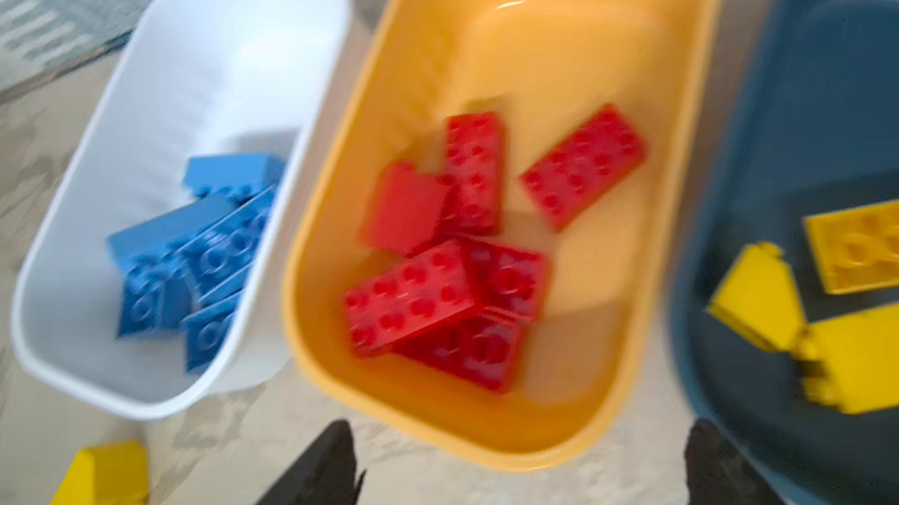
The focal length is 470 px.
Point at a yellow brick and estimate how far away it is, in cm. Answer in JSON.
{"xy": [757, 302], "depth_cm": 19.3}
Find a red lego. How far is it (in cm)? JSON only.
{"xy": [604, 148], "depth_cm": 24.3}
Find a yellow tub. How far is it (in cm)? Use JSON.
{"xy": [552, 9], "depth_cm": 29.6}
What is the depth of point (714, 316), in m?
0.223
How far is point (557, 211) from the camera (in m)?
0.239
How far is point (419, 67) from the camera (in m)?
0.273
